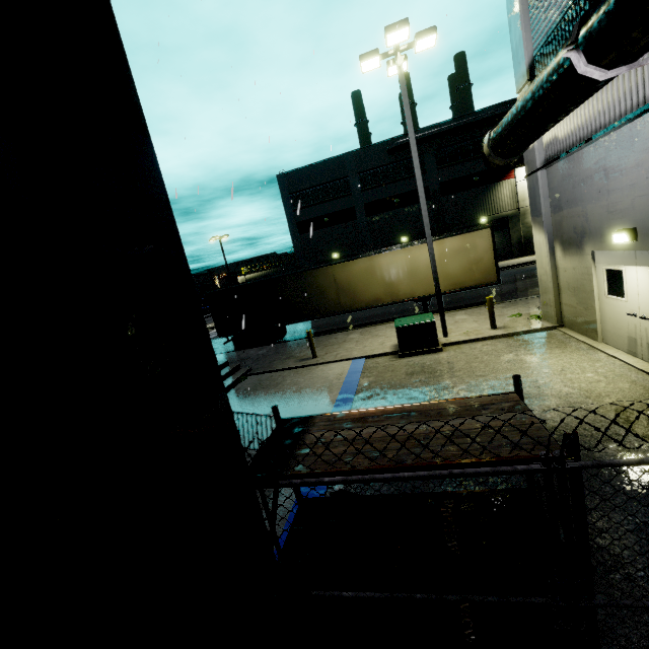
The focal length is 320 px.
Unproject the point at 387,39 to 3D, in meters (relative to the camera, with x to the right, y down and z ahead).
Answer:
(1.90, -8.56, 9.73)

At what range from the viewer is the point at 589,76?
505cm

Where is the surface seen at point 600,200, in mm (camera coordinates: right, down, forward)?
(6457, -2902, 7582)

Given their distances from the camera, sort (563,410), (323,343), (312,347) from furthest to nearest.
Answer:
(323,343), (312,347), (563,410)

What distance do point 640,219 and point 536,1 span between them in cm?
690

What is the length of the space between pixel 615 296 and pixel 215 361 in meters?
9.44

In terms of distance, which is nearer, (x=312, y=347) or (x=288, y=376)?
(x=288, y=376)

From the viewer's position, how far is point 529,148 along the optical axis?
33.3 feet

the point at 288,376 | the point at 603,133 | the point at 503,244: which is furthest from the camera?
the point at 503,244

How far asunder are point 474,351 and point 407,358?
2.14 metres

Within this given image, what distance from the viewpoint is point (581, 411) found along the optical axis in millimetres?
6090

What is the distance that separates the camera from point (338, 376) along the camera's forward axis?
1094 centimetres

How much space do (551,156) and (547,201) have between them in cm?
126

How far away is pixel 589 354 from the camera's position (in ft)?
27.4

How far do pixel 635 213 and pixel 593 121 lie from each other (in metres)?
2.45

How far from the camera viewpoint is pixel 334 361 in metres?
12.6

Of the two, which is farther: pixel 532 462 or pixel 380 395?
pixel 380 395

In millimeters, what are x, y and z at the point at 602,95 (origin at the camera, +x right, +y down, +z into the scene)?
(5904, -4850, 6883)

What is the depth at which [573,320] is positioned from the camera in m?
9.91

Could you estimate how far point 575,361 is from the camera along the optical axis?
26.7 feet

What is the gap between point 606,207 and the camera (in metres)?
7.42

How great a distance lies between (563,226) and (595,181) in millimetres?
1992
